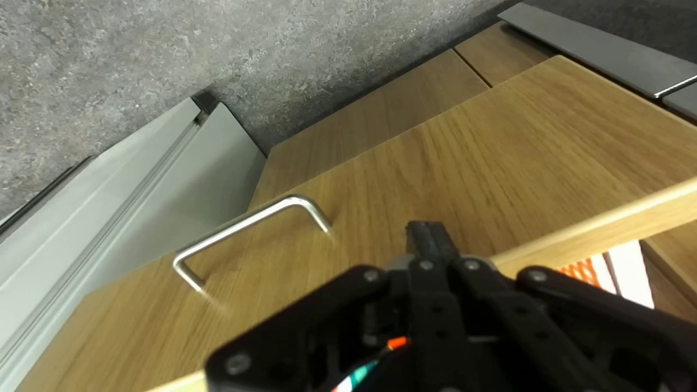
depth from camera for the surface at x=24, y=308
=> 0.403 meters or so.
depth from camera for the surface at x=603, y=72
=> 0.436 meters or so.
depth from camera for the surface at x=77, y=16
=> 0.877 meters or so.
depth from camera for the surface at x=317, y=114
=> 1.006 meters or so.
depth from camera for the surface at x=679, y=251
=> 0.279 meters or so.
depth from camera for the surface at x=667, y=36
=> 0.419 meters or so.
